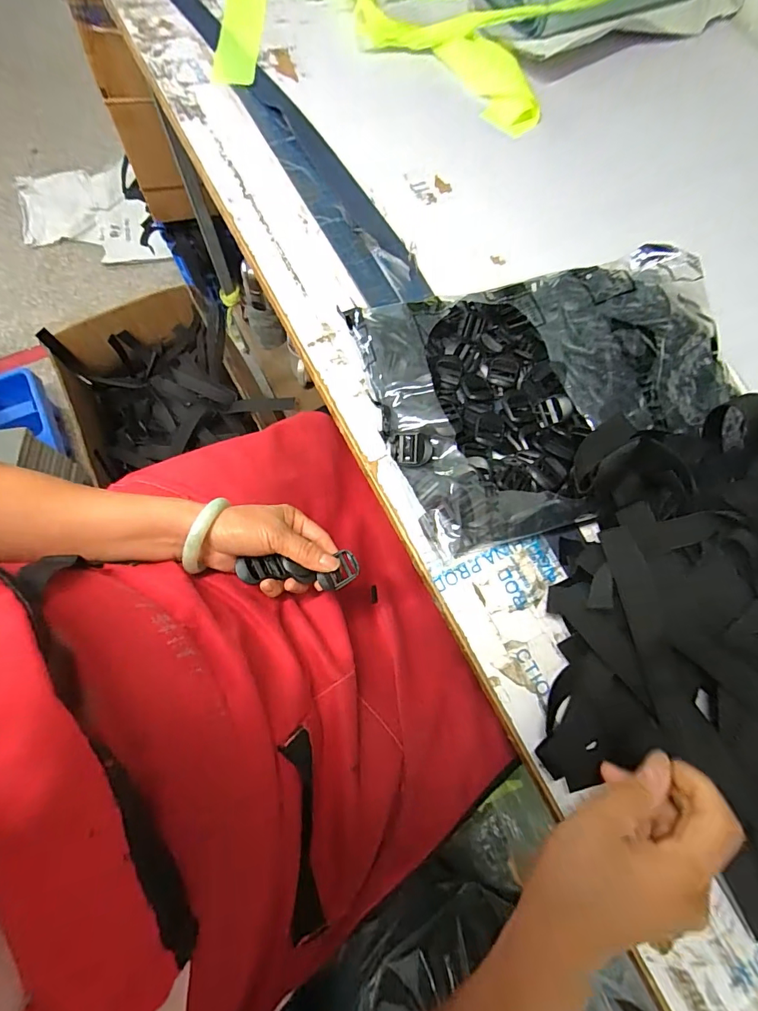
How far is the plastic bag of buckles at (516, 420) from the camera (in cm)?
43.4
